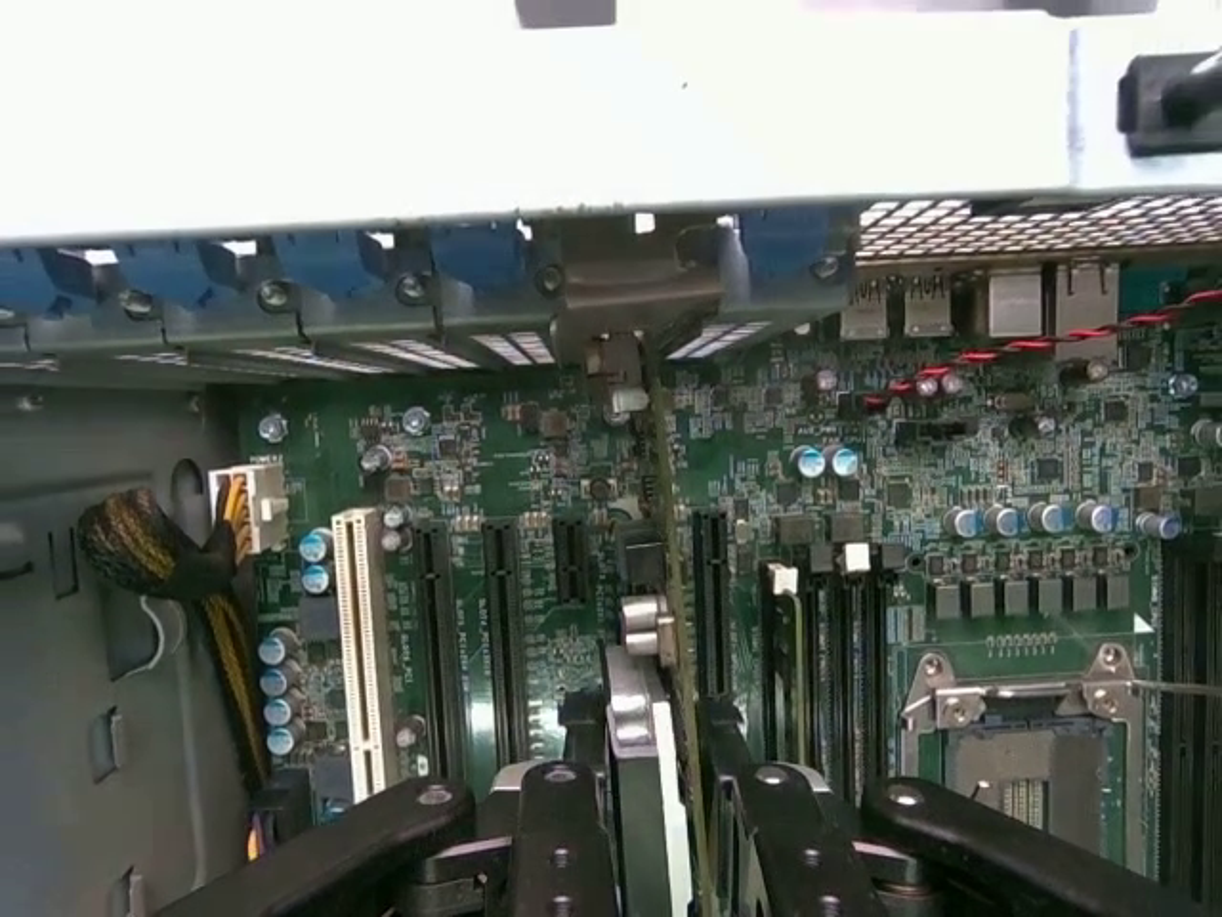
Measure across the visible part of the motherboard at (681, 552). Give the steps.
True size: about 26.6 cm
Endpoints: (292, 526), (1168, 585)
Size in pixels = sqrt((1168 - 292)^2 + (585 - 526)^2) = 878 px
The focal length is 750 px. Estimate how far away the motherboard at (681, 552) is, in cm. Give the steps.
Depth = focal length * true size / size in pixels = 750 * 26.6 / 878 = 22.7 cm
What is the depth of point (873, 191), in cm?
7.1
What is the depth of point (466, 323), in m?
0.113
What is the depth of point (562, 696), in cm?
22.6
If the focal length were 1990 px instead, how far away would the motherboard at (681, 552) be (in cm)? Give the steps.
Depth = focal length * true size / size in pixels = 1990 * 26.6 / 878 = 60.3 cm
